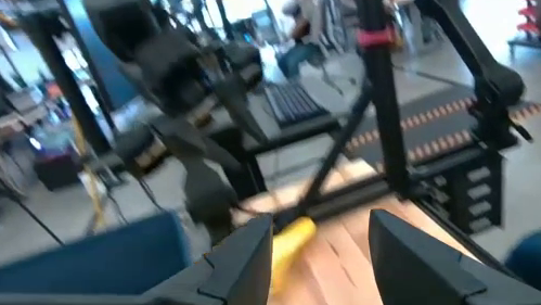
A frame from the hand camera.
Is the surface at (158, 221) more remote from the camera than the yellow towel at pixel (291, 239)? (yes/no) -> No.
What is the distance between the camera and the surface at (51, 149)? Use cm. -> Roughly 351 centimeters from the viewpoint.
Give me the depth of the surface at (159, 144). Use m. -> Roughly 0.38 meters from the viewpoint.
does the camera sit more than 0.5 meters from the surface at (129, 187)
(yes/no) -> Yes.
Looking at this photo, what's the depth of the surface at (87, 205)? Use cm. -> I'd estimate 320 centimeters.
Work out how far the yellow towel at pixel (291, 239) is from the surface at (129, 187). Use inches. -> Somewhere around 33 inches.
